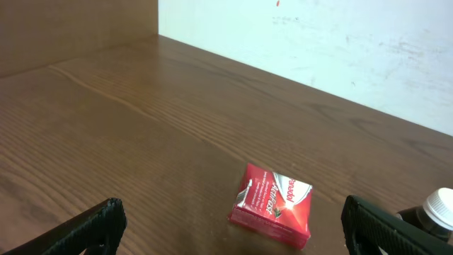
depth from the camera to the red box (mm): 246
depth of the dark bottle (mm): 194
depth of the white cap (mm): 190
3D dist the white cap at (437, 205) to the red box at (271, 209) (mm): 142
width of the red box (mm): 79
